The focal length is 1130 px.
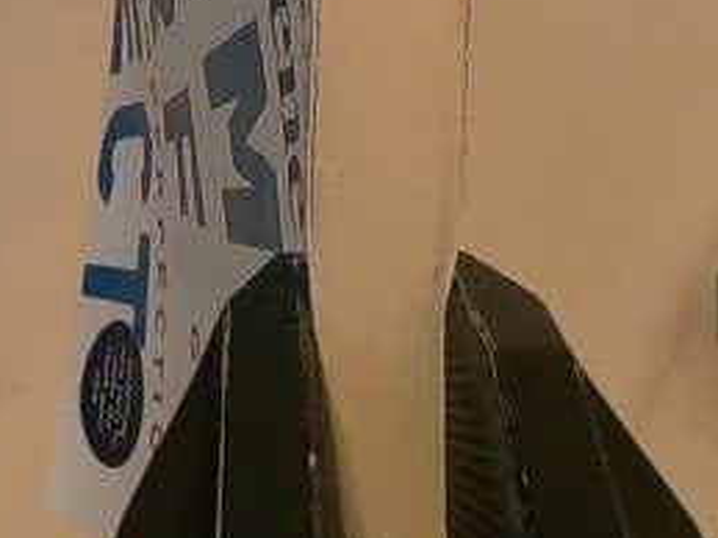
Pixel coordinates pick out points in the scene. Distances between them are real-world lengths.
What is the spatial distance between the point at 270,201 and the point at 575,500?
57 mm

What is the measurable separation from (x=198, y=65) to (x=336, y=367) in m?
0.077

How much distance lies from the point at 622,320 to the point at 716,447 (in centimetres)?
7.2

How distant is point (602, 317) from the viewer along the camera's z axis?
1.835 feet

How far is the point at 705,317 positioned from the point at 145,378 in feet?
1.377

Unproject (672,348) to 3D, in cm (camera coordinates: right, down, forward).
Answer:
(14.6, 3.5, 55.1)

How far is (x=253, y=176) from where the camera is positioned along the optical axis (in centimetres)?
13.2

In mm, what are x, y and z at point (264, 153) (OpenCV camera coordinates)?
(-10, -13, 124)

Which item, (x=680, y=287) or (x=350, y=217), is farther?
(x=680, y=287)

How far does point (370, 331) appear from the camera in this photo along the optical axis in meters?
0.086

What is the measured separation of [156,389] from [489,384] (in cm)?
11.7

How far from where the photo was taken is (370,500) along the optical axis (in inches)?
3.33

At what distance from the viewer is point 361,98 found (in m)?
0.090

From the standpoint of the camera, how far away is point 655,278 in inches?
22.68

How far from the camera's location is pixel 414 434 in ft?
0.283

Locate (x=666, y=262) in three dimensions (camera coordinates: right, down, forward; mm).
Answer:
(153, -5, 583)

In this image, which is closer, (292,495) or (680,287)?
(292,495)

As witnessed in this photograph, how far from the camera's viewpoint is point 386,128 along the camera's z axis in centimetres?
9.0

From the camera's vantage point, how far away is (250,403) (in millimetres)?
78
